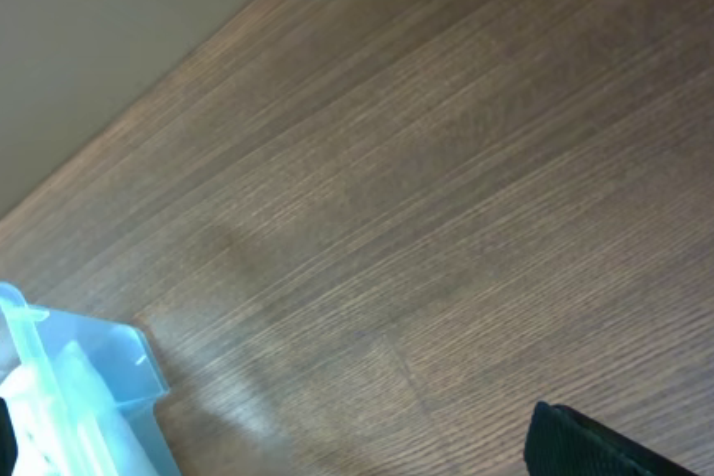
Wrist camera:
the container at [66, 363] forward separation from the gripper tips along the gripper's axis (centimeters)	17.8
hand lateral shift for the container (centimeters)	left 12.8
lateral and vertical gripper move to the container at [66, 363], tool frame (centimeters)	left 12.8, then down 12.9
